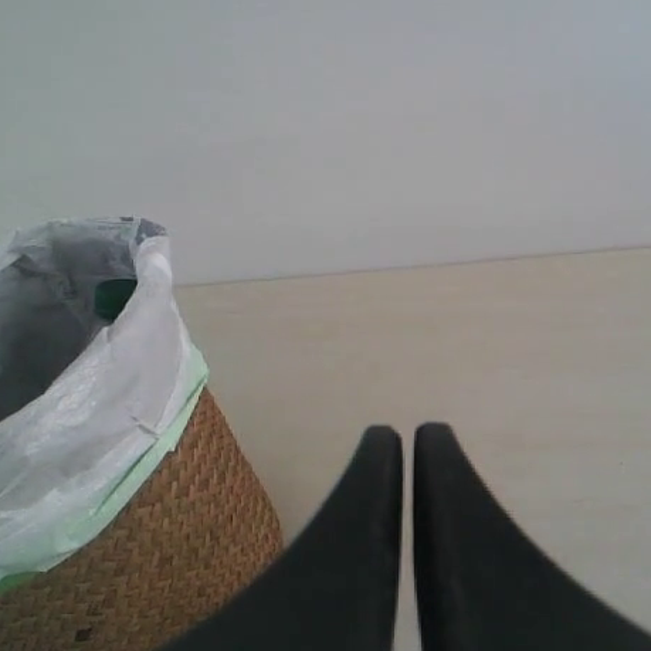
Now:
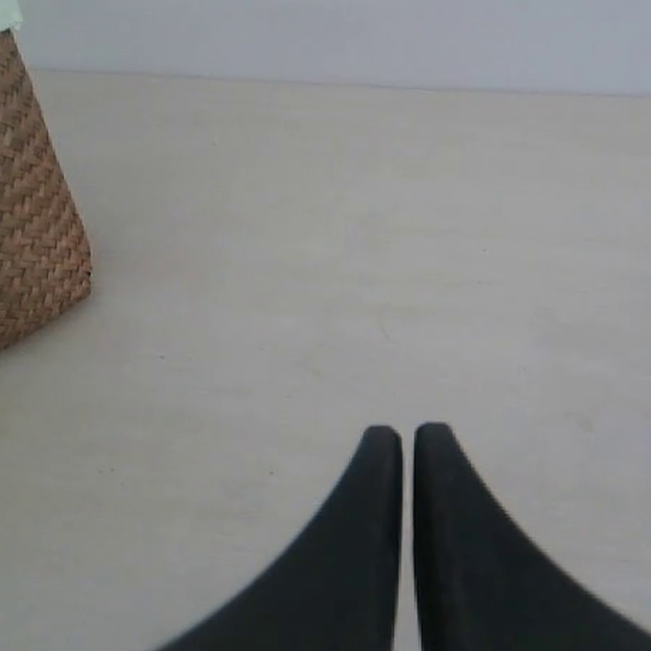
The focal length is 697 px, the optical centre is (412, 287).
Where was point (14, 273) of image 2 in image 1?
[233, 578]
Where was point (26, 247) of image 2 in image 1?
[238, 553]
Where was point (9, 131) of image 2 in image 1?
[215, 472]
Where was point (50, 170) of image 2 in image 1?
[243, 478]
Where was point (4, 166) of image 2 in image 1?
[216, 501]
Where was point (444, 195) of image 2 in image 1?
[569, 396]
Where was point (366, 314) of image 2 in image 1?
hidden
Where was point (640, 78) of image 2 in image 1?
out of view
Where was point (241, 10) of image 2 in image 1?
[348, 221]
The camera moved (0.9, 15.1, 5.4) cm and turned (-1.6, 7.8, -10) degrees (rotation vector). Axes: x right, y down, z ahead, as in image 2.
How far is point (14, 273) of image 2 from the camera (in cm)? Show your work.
In image 1: (233, 578)
Lens distortion: small
With the camera's turn undone = (233, 578) rotated by (1.6, -7.8, 10) degrees = (81, 524)
Parallax in y = 524 - 273 = 251 px
Pixels from centre = 524 - 287 = 237 px
Depth = (focal length · move down - pixels from centre · move ahead) / parallax = (697 · 15.1 - 237 · 5.4) / 251 = (10524.7 - 1279.8) / 251 = 9244.9 / 251 = 36.8 cm
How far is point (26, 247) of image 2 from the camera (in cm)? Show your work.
In image 1: (238, 553)
Lens distortion: small
With the camera's turn undone = (238, 553) rotated by (1.6, -7.8, 10) degrees = (91, 500)
Parallax in y = 500 - 247 = 253 px
Pixels from centre = 500 - 287 = 213 px
Depth = (focal length · move down - pixels from centre · move ahead) / parallax = (697 · 15.1 - 213 · 5.4) / 253 = (10524.7 - 1150.2) / 253 = 9374.5 / 253 = 37.1 cm
